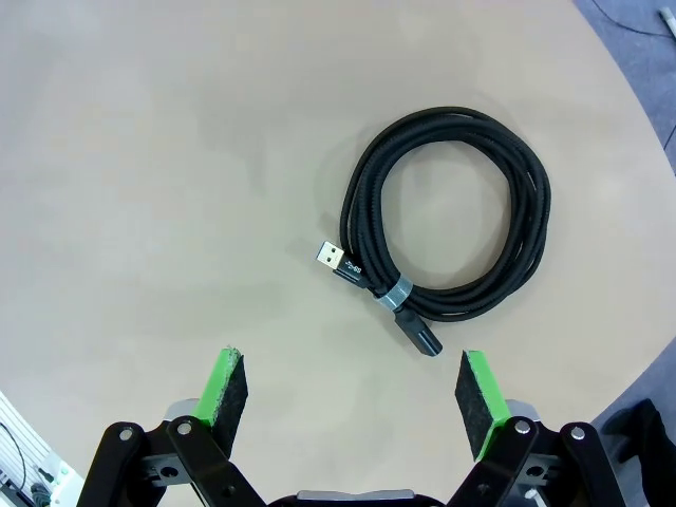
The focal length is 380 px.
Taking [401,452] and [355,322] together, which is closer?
[355,322]

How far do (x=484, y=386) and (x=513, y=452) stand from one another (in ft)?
0.101

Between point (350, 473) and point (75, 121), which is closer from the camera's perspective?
point (75, 121)

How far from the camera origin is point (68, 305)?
0.786 feet

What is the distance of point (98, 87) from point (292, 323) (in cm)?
20.7

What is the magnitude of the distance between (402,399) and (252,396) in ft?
0.345

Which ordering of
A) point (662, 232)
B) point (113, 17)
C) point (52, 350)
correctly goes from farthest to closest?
point (52, 350) > point (662, 232) > point (113, 17)

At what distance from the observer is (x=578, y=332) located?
9.36 inches

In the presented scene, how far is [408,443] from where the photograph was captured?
0.262 m

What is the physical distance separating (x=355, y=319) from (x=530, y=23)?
0.734ft

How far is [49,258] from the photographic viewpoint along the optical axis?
0.230 m

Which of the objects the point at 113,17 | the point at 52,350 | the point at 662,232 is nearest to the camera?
the point at 113,17

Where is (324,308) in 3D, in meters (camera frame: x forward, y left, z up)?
(0.235, 0.009, -0.028)

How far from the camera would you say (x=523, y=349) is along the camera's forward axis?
0.241m

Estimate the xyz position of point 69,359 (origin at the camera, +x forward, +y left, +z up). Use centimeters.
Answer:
(25.2, 22.4, -8.0)

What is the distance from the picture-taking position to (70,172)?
0.702ft

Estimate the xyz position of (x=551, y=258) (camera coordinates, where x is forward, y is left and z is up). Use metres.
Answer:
(0.225, -0.140, 0.003)

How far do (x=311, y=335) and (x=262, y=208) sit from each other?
8.5 cm

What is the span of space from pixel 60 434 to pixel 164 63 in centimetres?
34.7

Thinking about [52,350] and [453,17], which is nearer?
[453,17]

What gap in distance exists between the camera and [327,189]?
217 mm

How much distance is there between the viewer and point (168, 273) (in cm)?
23.1

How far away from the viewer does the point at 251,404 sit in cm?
25.5
